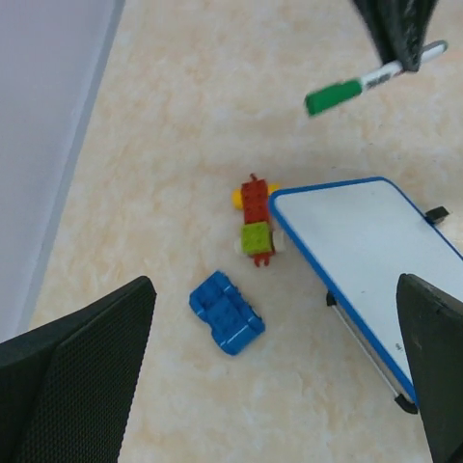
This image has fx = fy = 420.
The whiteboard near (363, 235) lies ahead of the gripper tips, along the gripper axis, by 0.16 meters.
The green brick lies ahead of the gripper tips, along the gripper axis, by 0.23 meters.
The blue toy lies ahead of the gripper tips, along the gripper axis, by 0.16 meters.
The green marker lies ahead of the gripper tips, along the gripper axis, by 0.13 meters.
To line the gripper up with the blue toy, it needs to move 0.06 meters left.
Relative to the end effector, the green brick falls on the left.
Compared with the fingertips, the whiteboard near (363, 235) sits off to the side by 0.08 meters right.
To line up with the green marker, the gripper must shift right.
